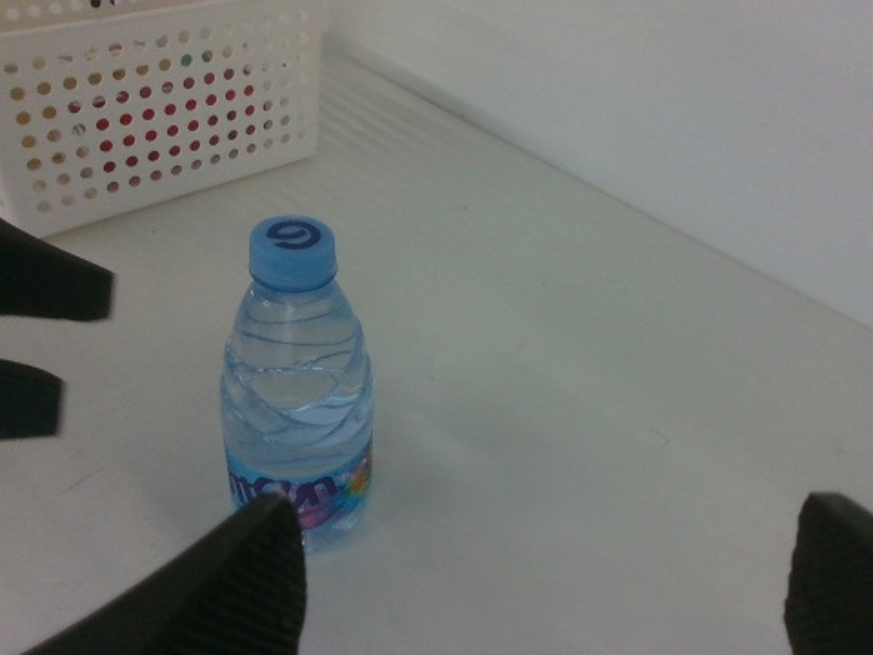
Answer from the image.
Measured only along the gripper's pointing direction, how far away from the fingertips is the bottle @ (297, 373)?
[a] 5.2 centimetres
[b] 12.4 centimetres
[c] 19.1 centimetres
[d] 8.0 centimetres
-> [c]
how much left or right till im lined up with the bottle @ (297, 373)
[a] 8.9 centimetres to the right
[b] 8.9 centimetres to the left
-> [b]
